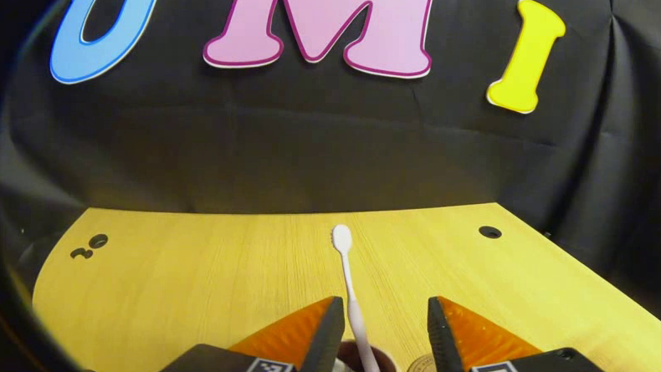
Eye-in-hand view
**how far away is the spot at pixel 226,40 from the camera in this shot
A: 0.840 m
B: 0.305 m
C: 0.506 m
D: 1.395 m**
B

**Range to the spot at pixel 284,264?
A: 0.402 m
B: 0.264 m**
A

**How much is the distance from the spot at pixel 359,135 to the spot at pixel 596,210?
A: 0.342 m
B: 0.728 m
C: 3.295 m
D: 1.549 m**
B

